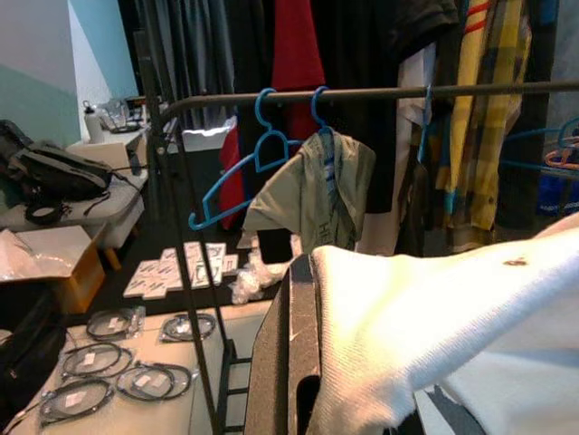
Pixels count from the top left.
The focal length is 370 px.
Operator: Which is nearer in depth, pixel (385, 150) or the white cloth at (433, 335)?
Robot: white cloth at (433, 335)
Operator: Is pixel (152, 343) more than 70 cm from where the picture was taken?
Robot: yes
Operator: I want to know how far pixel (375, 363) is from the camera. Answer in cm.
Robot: 6.1
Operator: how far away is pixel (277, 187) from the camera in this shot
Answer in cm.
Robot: 55.4
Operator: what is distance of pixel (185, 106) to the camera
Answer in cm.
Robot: 57.3
